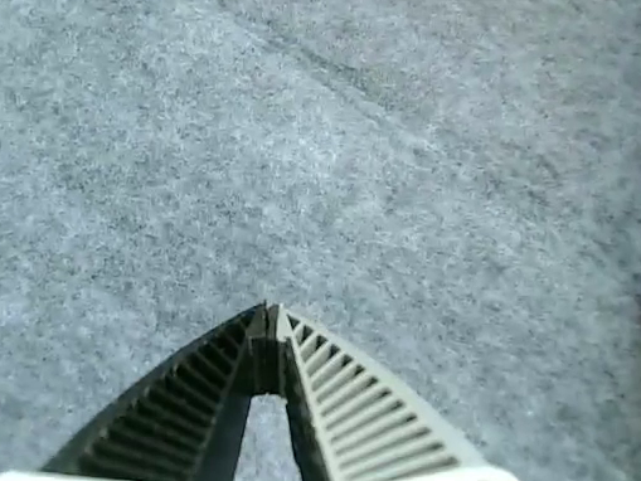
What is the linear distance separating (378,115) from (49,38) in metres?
0.109

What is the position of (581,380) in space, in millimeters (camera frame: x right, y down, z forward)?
(74, 40, 166)

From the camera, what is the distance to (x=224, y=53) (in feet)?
0.606

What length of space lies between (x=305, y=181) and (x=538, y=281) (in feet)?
0.248

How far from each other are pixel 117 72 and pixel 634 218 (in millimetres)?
169

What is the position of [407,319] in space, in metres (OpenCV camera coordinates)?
(0.025, 0.023, 0.166)

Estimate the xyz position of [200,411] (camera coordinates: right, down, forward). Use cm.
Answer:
(-2.0, 2.9, 9.5)

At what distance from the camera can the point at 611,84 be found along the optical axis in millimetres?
196

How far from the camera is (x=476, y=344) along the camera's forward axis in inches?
6.54

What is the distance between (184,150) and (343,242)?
5.6 centimetres

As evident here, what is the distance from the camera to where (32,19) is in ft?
0.596

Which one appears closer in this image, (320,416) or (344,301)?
(320,416)

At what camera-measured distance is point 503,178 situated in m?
0.182

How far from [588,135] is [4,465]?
197 mm

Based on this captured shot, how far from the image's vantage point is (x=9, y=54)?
6.98 inches

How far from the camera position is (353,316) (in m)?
0.165

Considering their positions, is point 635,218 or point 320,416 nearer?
point 320,416

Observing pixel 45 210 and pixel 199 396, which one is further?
pixel 45 210

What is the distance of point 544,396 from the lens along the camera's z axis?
16.4 cm

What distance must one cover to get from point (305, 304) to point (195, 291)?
3.2cm

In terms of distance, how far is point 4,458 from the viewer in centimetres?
14.5
